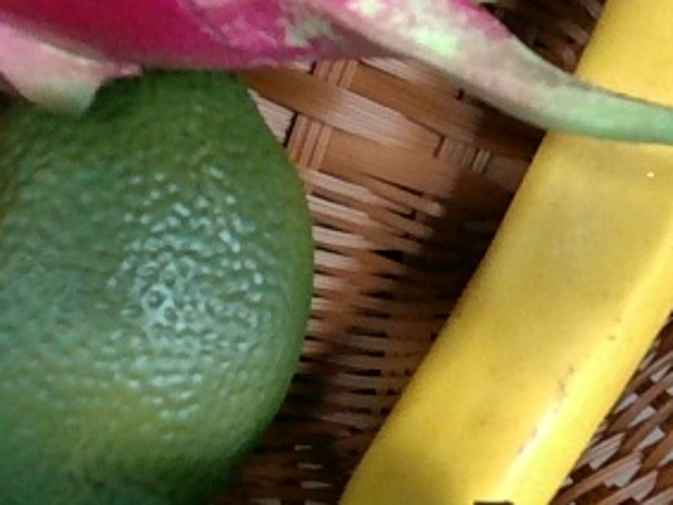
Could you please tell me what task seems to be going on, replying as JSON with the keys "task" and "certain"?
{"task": "possibly picking or placing fruit in a woven basket", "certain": false}

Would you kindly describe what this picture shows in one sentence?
The picture is a close-up of a bumpy green fruit, a smooth yellow banana and part of a bright pink fruit with a pale green tip, all resting in a brown woven basket.

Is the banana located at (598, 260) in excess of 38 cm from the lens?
No

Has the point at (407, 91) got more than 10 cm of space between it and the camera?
Yes

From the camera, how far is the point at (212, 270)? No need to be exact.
15 cm.

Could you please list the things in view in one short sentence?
There is a green citrus-like fruit, a yellow banana, part of a pink fruit with green tips, and a woven brown basket.

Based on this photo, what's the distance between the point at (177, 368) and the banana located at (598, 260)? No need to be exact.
Around 8 cm, point to point.

